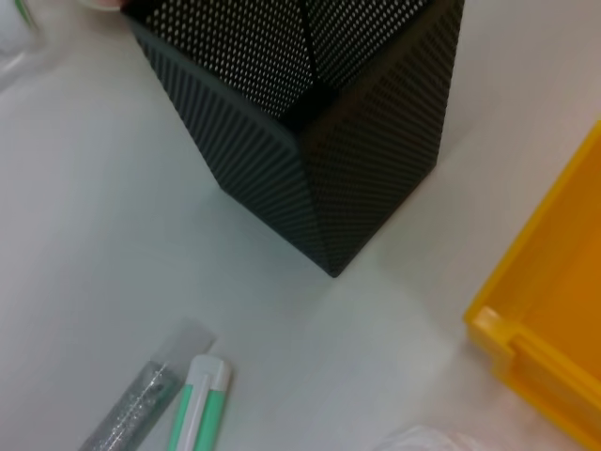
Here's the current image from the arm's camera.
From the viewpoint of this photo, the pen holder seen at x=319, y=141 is 153 mm away.
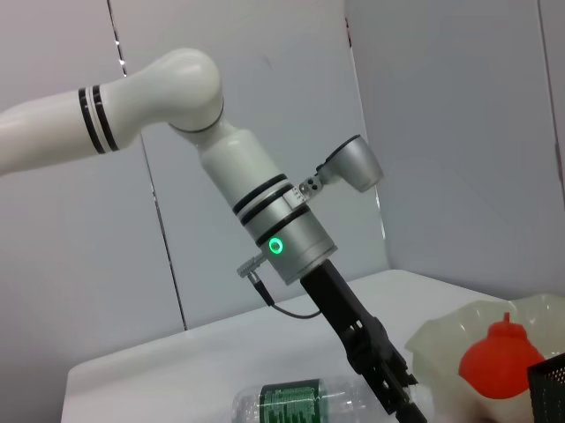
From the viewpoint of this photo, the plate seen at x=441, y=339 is 563 mm away.
